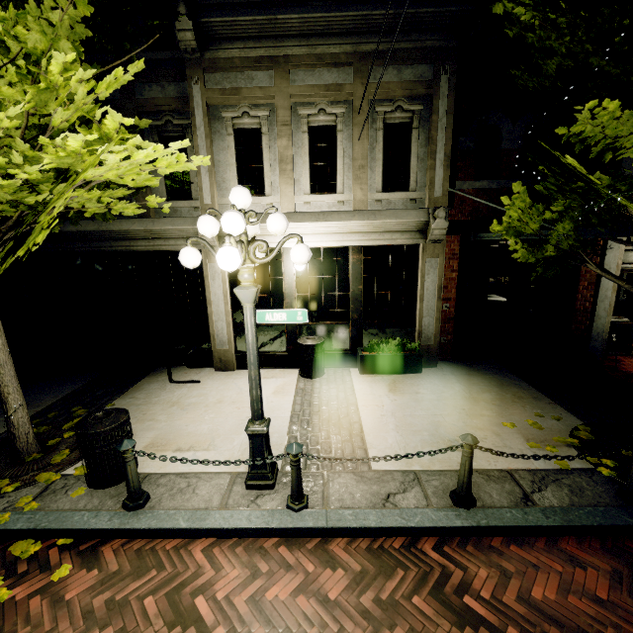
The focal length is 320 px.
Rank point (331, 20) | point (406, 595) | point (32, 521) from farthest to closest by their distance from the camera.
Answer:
point (331, 20), point (32, 521), point (406, 595)

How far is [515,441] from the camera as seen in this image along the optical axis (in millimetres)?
4906

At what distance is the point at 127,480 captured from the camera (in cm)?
377

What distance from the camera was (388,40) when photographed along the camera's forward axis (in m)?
6.19

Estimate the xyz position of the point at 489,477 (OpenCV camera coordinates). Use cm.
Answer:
(229, 213, 420)

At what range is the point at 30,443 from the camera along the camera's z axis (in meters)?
4.86

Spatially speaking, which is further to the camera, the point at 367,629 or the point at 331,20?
the point at 331,20

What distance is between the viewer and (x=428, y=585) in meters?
3.04

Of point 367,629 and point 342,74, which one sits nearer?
point 367,629

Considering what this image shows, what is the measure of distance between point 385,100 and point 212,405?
23.7 feet

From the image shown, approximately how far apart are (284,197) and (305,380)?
13.5ft

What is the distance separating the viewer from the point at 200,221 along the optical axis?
3.42m

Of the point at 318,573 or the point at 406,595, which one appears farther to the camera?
the point at 318,573

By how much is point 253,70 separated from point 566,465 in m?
8.70

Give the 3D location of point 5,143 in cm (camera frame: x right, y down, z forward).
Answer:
(-292, -162, 297)

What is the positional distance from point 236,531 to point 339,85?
25.6 feet

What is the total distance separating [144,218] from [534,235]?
7.79m

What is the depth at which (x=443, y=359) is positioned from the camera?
8.20 m

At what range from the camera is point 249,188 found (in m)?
7.10

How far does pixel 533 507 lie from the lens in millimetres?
3689

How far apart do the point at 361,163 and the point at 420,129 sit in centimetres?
147

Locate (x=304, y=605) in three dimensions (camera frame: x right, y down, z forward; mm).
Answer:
(-113, 2648, 2896)

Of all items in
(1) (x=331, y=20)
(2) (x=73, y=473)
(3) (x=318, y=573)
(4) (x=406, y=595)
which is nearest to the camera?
(4) (x=406, y=595)
